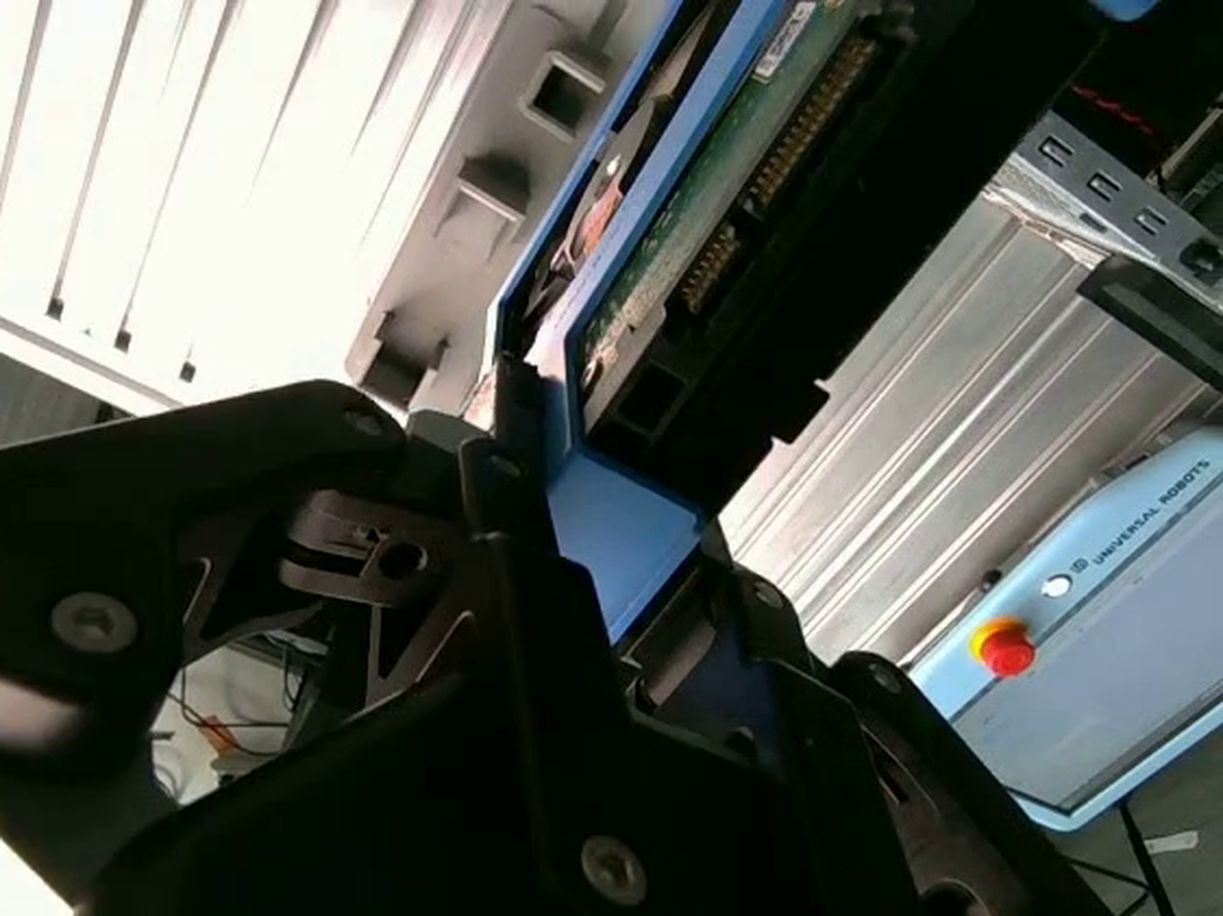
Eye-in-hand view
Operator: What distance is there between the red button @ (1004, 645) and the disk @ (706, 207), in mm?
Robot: Roughly 500 millimetres.
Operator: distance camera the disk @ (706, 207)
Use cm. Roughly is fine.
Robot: Somewhere near 12 centimetres.
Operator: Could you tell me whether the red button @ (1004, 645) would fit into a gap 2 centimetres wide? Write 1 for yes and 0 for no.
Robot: 0
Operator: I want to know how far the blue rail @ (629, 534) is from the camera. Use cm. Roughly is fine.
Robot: Roughly 13 centimetres.
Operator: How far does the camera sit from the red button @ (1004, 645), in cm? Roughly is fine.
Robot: Around 53 centimetres.
